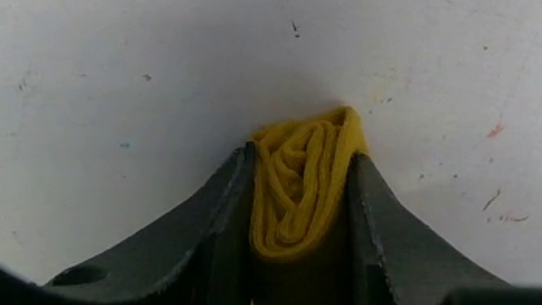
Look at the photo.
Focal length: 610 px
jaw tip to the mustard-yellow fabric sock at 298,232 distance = 2.6 centimeters.
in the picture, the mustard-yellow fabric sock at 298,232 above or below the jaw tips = Below.
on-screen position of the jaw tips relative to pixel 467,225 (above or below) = Above.
